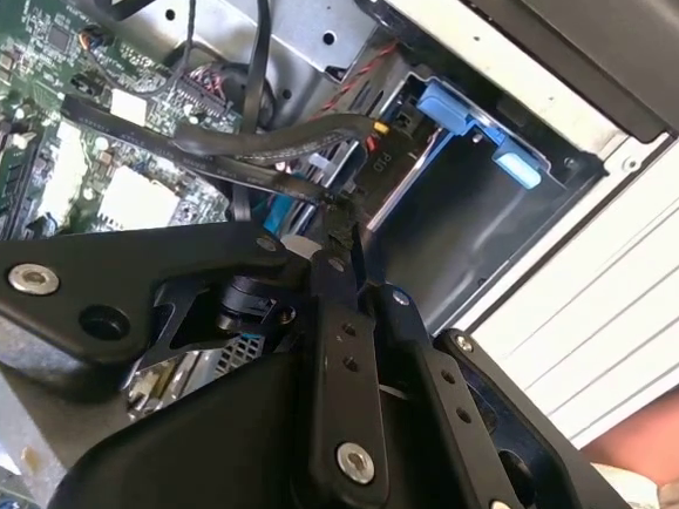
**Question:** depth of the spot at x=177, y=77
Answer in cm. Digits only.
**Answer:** 27.8

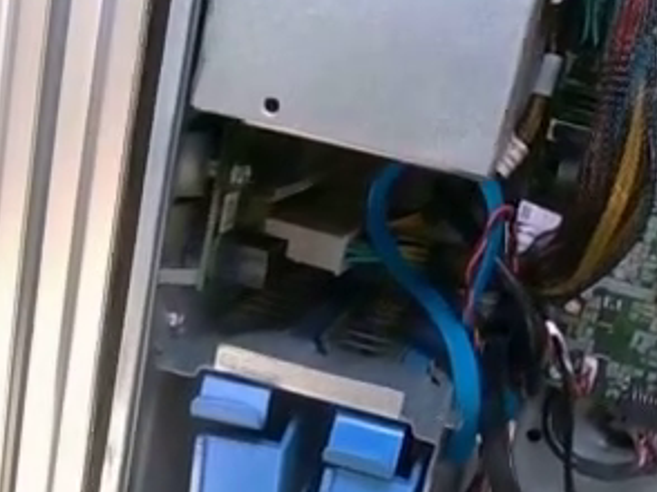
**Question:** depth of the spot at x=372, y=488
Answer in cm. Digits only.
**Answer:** 19.7

